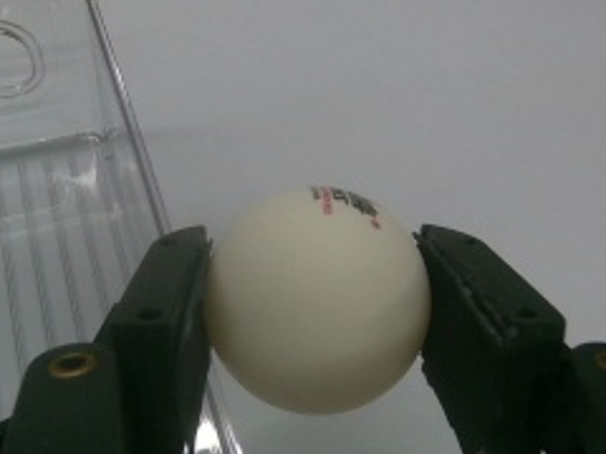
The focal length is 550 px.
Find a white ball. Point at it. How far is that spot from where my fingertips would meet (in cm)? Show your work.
Where the fingertips would meet: pixel (310, 268), depth ~ 11.2 cm
White ball: pixel (316, 296), depth ~ 7.3 cm
Forward = object depth - fingertip depth = 7.3 - 11.2 = -3.9 cm
Right of the fingertips ~ -0.3 cm
Down from the fingertips ~ 0.1 cm
Total distance = sqrt(forward**2 + right**2 + down**2) = sqrt((-3.9)**2 + (-0.3)**2 + 0.1**2) = 3.9 cm
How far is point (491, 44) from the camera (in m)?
0.305
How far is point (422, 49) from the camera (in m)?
0.295
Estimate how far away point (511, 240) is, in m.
0.236
